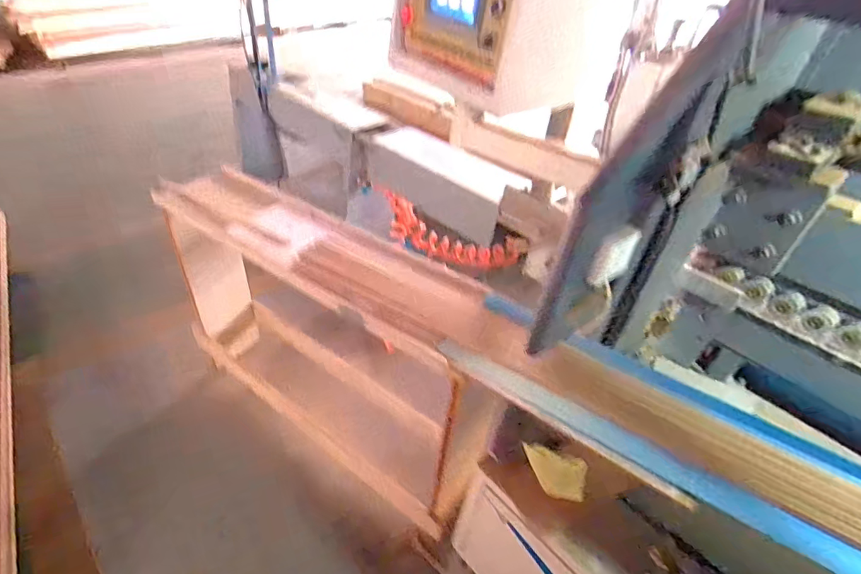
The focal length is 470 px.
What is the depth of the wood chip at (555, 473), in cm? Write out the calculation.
Opposite edges: (522, 448), (587, 471)
Physical span ≈ 14.7 cm
Span in the image = sqrt((587 - 522)^2 + (471 - 448)^2) = 69 px
Distance from the camera = focal length * physical span / span in the image = 470 * 14.7 / 69 = 100.1 cm
